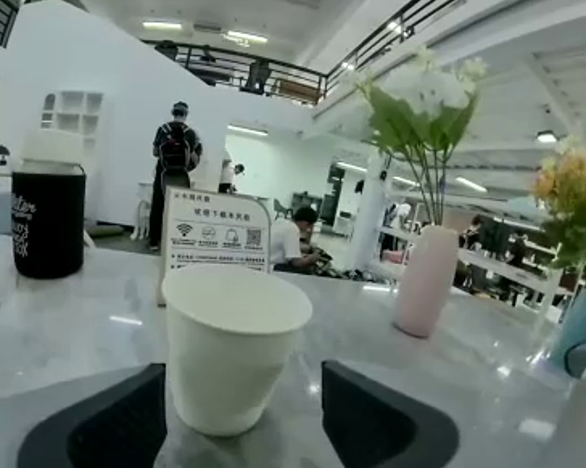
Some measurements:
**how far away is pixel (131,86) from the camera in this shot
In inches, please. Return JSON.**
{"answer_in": 98.7}

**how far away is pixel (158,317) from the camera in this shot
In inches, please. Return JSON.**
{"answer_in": 7.3}

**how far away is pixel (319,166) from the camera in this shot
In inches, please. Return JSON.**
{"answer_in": 215.0}

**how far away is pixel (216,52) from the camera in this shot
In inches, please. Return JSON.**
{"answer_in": 162.5}

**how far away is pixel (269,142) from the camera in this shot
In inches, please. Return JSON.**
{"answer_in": 198.7}

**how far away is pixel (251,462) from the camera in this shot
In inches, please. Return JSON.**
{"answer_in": 3.5}

